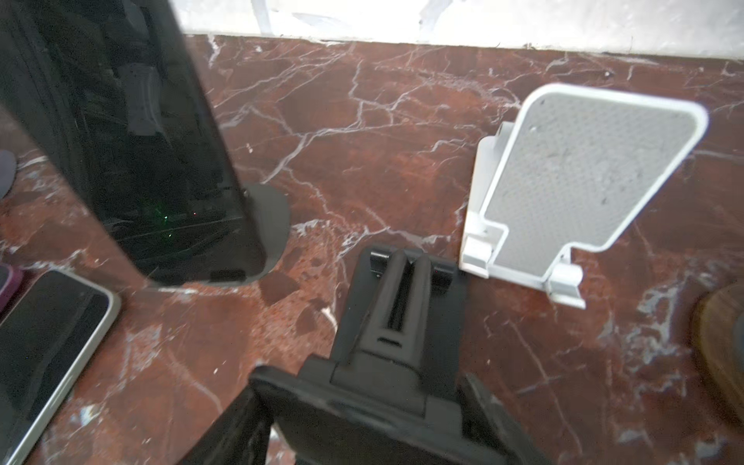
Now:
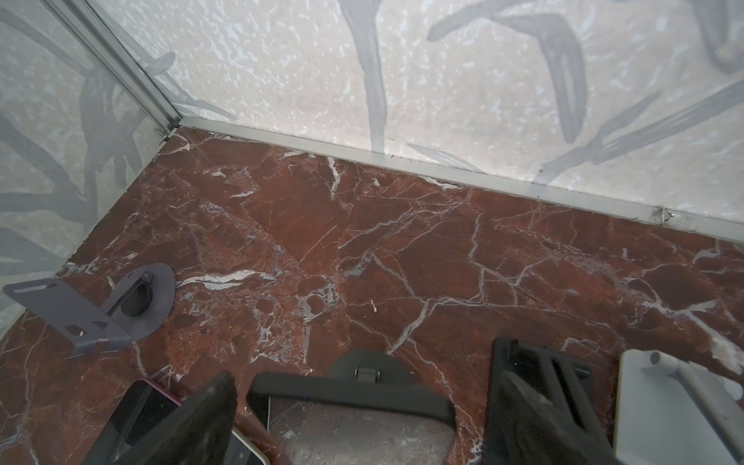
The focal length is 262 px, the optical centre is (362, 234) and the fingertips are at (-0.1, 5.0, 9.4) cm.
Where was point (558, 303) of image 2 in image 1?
[430, 117]
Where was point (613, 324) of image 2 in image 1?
[478, 124]
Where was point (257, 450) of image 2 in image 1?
[108, 291]
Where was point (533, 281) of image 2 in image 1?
[408, 104]
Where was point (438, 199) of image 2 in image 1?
[321, 54]
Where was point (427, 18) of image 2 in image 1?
out of view
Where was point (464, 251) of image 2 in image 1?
[344, 91]
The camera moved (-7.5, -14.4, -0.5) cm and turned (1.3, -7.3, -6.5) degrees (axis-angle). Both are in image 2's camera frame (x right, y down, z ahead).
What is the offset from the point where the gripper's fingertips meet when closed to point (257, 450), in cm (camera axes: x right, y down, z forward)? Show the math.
Match in image 1: (108, 291)
Lens distortion: small
Corrected for the turn = (108, 291) rotated by (-1.3, 7.3, 6.5) degrees = (161, 266)
Parallax in y = 266 - 450 = -184 px
Pixels from centre = 266 - 234 = 32 px
Depth = (focal length * move down - pixels from centre * move ahead) / parallax = (262 * (-14.4) - 32 * (-0.5)) / (-184) = (-3772.8 - (-16)) / (-184) = -3756.8 / (-184) = 20.4 cm
Right of the camera ≈ -8.1 cm
Down from the camera ≈ 15.8 cm
Offset = (right, down, depth) - fingertips = (-8.1, 15.8, 20.4) - (-0.1, 5.0, 9.4) = (-8.0, 10.8, 11.0) cm
Between the fingers? no
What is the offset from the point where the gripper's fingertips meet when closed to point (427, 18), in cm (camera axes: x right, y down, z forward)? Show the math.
Match in image 1: out of view, so can't triangulate
Depth by eye ≈ 22.3 cm
Right of the camera ≈ 5.5 cm
Down from the camera ≈ -17.2 cm
Offset = (right, down, depth) - fingertips = (5.5, -17.2, 22.3) - (-0.1, 5.0, 9.4) = (5.6, -22.2, 12.9) cm
Between the fingers? no
